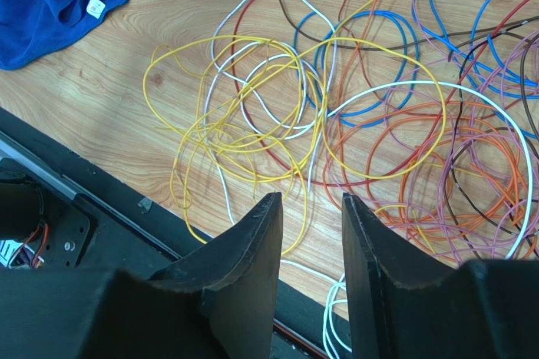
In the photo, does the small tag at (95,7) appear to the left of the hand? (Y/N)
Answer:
Y
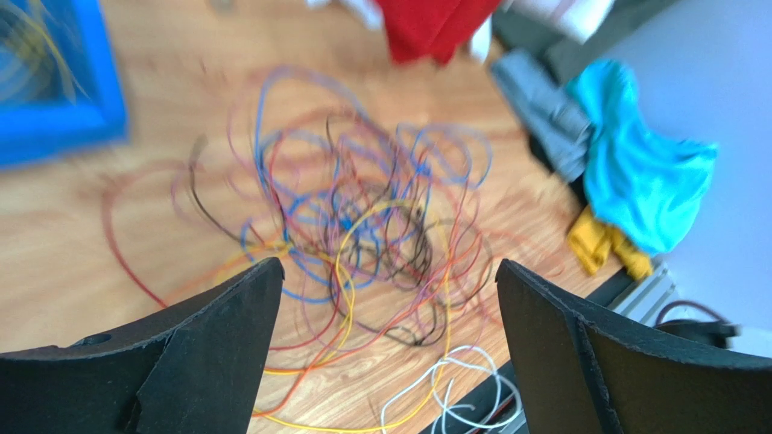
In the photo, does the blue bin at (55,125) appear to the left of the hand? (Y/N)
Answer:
Y
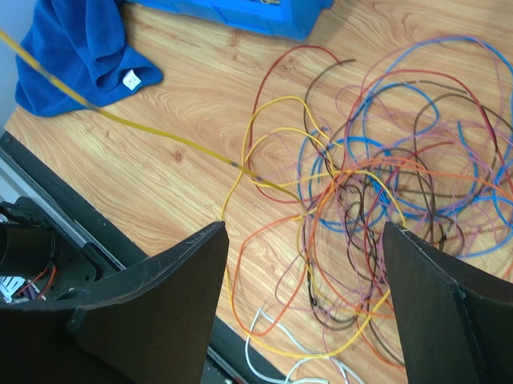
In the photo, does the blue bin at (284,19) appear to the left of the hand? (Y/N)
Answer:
Y
